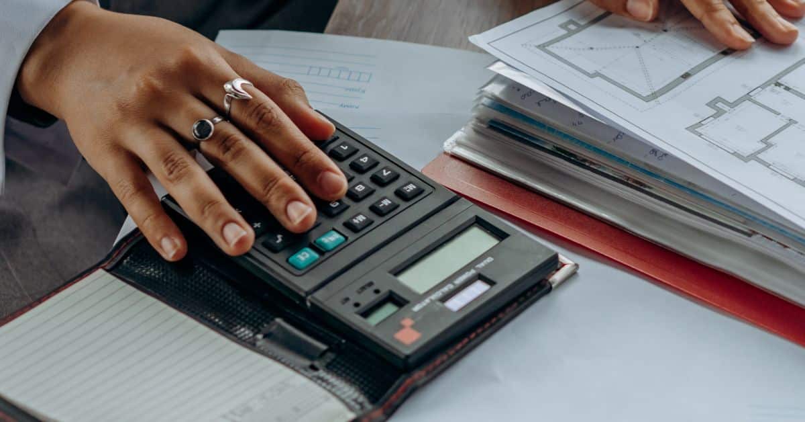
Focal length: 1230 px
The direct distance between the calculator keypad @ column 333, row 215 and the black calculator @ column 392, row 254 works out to thirty-one millimetres.
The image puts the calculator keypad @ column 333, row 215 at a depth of four hundred seventy-two millimetres.
